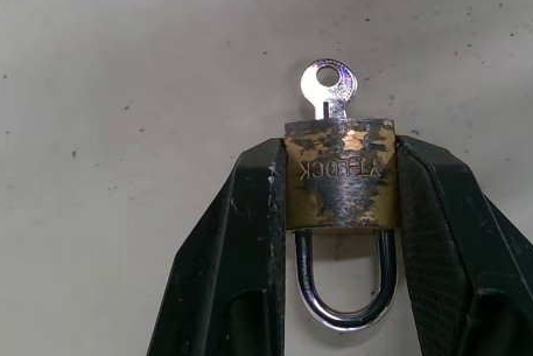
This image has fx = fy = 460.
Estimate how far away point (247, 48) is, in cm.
11.4
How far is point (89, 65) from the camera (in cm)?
11.6
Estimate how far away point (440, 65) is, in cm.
10.9
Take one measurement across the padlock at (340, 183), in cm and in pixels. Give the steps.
Actual span ≈ 5.8 cm
Edges: (339, 62), (343, 329)
Span in pixels = √((343 − 339)² + (329 − 62)²) = 267 px
